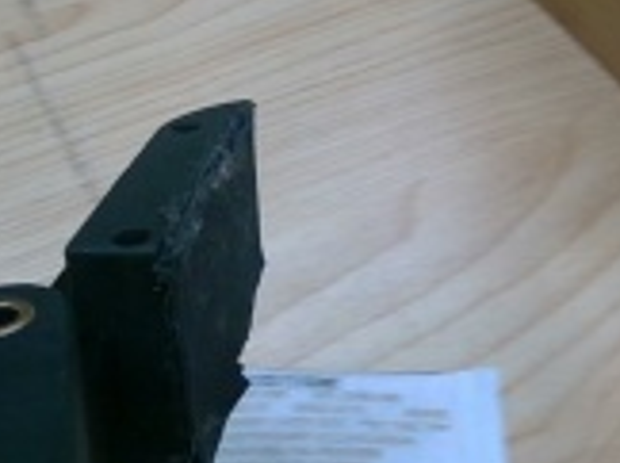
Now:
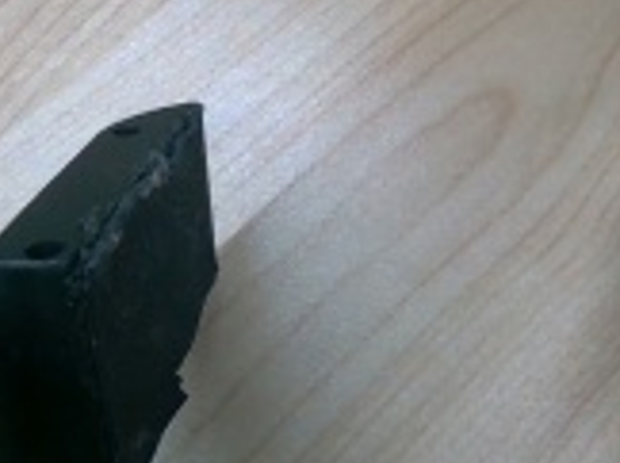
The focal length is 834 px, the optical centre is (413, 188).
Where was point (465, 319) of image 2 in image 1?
out of view
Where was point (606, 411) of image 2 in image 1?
out of view
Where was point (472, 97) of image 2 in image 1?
out of view
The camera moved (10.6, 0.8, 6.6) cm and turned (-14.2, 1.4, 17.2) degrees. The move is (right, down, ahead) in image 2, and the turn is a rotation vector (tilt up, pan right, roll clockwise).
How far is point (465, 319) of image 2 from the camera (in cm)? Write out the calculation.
Match in image 1: out of view, so can't triangulate
Depth ≈ 10.2 cm
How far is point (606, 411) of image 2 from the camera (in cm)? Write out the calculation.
Match in image 1: out of view, so can't triangulate
Depth ≈ 9.7 cm
